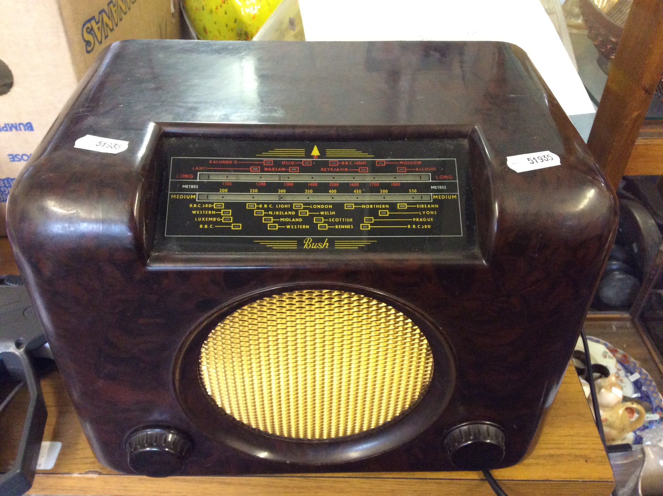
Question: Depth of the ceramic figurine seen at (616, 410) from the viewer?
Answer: The depth of the ceramic figurine seen at (616, 410) is 27.5 inches.

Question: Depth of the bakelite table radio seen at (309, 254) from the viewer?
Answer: The depth of the bakelite table radio seen at (309, 254) is 15.9 inches.

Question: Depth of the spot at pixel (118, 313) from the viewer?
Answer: The depth of the spot at pixel (118, 313) is 16.5 inches.

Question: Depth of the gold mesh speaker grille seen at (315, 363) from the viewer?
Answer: The depth of the gold mesh speaker grille seen at (315, 363) is 18.4 inches.

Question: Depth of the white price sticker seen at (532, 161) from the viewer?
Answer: The depth of the white price sticker seen at (532, 161) is 16.1 inches.

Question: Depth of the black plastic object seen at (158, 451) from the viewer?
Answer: The depth of the black plastic object seen at (158, 451) is 18.6 inches.

